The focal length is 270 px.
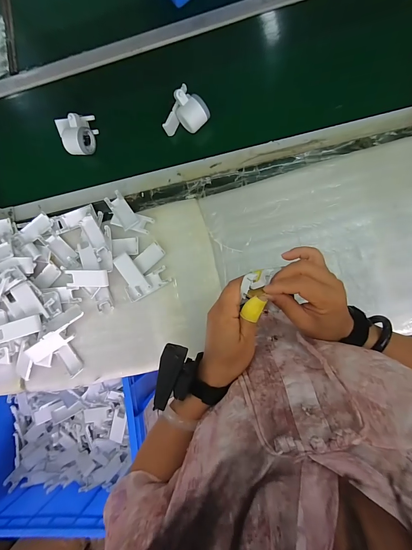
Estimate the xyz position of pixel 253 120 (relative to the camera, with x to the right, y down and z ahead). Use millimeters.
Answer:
(132, -422, 738)

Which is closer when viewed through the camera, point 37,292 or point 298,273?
point 298,273

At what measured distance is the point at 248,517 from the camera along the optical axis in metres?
0.197

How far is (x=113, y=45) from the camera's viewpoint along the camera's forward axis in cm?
65.7

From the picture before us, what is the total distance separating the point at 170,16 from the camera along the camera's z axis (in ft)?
2.285

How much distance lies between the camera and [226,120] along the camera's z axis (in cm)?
76.1

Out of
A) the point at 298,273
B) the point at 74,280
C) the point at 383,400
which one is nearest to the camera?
the point at 383,400

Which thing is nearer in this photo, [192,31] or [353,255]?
[353,255]

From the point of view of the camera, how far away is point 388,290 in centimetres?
53.3

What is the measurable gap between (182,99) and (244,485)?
25.49 inches

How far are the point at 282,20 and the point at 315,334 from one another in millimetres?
756

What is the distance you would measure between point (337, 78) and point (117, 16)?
59.7cm

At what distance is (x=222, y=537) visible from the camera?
0.191m

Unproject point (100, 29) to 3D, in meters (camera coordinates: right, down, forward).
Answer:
(-0.282, -0.659, 0.723)

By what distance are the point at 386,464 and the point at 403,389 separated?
7.0cm

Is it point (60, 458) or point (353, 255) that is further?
point (60, 458)

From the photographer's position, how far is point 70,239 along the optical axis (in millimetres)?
634

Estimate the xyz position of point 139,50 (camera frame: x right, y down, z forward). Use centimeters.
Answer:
(-16.3, -54.8, 65.8)

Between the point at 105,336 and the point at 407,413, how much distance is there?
0.552m

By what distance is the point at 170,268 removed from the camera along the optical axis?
0.590m

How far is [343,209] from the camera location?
53.5cm

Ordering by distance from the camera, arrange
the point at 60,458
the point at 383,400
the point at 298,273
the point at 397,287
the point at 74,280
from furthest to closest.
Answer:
the point at 60,458
the point at 74,280
the point at 397,287
the point at 298,273
the point at 383,400

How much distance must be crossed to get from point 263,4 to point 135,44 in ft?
1.035
